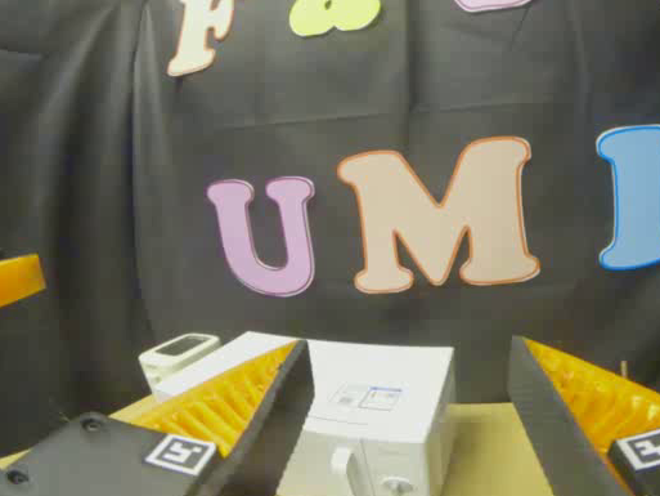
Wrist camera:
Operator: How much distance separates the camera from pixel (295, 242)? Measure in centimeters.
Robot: About 90 cm from the camera.
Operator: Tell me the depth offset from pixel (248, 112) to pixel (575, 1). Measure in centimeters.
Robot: About -34 cm.
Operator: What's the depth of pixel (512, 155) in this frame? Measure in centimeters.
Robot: Approximately 66 cm.
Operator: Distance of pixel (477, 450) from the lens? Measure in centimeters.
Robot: Pixel (477, 450) sits about 66 cm away.
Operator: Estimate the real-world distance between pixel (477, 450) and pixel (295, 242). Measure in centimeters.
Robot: Approximately 61 cm.
